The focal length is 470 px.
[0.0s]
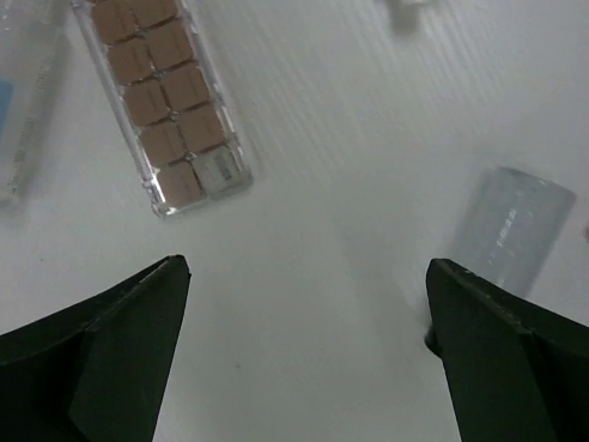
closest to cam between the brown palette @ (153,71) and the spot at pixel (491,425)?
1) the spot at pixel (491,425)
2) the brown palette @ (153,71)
1
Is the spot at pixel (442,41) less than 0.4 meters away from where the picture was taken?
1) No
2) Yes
2
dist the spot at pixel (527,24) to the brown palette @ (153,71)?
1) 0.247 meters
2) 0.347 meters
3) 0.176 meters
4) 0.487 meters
3
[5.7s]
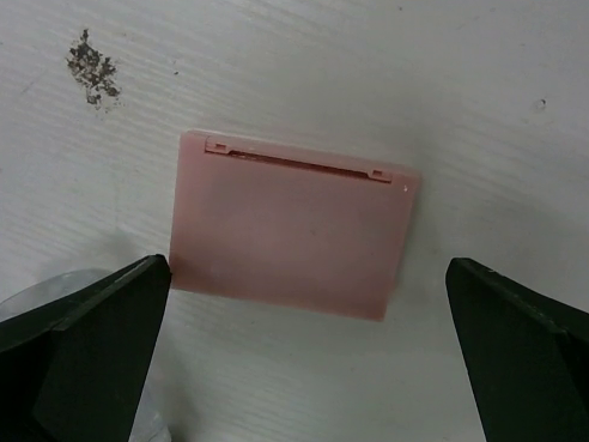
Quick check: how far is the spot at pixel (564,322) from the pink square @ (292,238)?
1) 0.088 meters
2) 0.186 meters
1
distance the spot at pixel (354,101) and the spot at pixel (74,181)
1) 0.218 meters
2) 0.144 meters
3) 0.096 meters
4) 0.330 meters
3
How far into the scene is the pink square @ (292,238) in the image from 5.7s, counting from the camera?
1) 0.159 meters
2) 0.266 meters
1
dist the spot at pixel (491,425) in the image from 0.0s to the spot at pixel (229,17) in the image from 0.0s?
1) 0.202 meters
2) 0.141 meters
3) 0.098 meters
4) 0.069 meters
1
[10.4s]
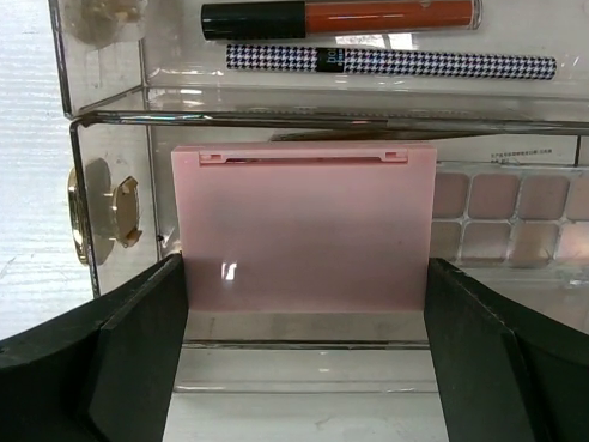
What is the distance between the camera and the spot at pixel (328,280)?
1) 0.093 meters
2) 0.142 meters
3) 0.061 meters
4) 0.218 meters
2
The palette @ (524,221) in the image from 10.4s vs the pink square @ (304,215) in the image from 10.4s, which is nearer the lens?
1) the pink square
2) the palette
1
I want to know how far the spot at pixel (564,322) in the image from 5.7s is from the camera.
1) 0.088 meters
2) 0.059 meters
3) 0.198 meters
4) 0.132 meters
1
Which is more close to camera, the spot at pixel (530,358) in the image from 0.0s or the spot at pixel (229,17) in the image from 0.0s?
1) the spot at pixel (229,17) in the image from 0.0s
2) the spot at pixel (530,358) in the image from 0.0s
2
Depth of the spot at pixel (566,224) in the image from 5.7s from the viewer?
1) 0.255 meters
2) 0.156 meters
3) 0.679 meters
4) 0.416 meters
2
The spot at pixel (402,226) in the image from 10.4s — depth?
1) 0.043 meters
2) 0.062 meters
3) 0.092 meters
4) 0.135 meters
4
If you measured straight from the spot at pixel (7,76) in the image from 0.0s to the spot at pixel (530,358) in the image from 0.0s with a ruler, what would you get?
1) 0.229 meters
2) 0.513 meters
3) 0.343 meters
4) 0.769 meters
1
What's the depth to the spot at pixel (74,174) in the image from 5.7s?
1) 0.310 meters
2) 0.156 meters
2
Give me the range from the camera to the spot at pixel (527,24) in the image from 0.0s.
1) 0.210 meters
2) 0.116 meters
1
